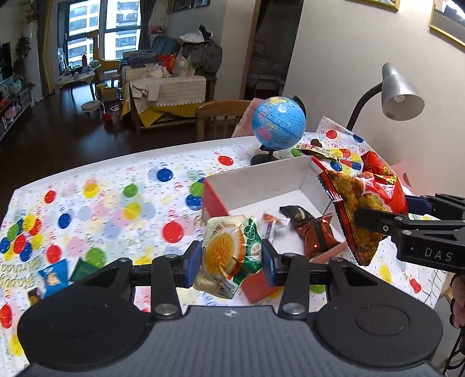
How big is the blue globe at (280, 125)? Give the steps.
Physical size ≈ 12.8 cm
Endpoints: (261, 103), (296, 143)
Apparent size = √((296 − 261)² + (143 − 103)²) = 53 px
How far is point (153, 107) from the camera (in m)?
1.813
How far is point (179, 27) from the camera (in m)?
2.558
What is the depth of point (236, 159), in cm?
62.4
